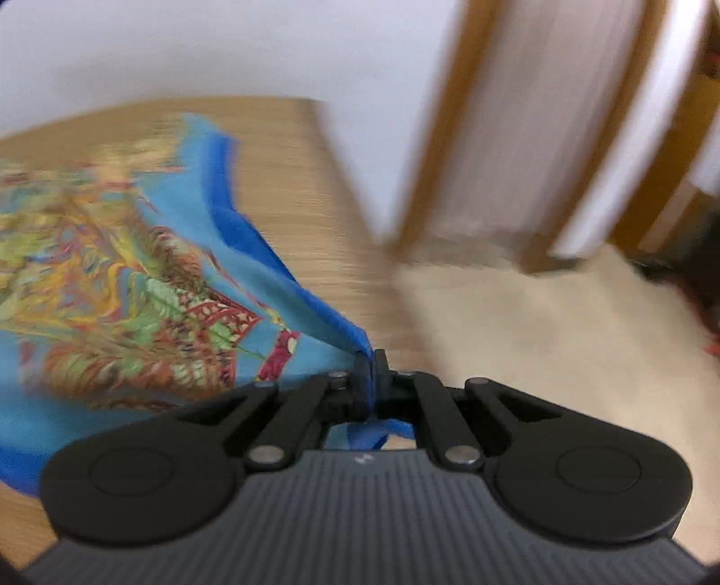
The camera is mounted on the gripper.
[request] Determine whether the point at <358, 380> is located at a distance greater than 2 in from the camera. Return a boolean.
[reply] true
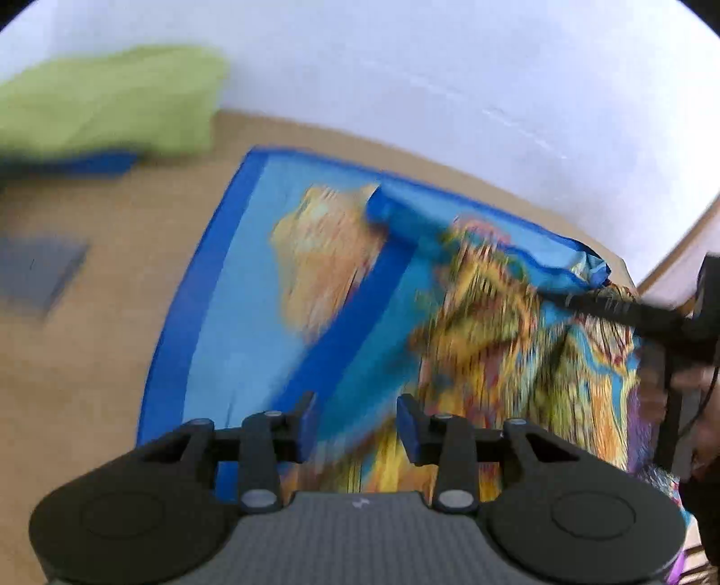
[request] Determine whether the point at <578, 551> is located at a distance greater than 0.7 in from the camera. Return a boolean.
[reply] true
